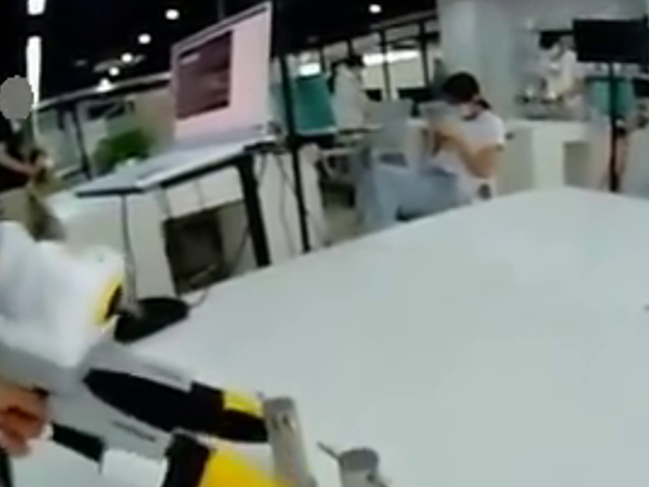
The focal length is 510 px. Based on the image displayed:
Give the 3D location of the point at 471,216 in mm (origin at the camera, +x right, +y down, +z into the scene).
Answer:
(265, -54, 911)

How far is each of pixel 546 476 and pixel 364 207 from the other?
2186mm

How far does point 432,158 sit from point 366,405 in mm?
2330

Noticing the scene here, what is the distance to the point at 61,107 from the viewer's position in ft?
16.25

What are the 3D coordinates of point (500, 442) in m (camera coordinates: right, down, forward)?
(0.116, 0.128, 0.305)

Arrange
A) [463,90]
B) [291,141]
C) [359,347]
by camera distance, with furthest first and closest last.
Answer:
[463,90] → [291,141] → [359,347]

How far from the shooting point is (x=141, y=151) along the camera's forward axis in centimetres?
329.4

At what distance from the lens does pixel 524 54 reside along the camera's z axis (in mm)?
5288

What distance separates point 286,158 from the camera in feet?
7.66

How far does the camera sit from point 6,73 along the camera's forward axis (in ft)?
14.71

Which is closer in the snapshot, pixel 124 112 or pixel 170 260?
pixel 170 260

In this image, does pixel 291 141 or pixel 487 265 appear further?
pixel 291 141

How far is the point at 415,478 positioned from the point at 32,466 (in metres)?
0.30

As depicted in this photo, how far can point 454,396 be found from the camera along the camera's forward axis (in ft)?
1.21

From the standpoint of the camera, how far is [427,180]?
2.44 m

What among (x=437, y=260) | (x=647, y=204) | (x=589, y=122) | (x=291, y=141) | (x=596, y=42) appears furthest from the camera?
(x=589, y=122)

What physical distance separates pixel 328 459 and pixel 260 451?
5.0 cm

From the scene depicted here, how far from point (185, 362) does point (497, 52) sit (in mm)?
5974

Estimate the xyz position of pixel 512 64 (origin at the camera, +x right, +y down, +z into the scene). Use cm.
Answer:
(213.5, -219.0, 552.1)

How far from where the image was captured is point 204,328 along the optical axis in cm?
56.5

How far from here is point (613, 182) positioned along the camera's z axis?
12.059 ft

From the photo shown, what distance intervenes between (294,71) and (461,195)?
102.4 cm

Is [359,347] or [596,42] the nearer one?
[359,347]
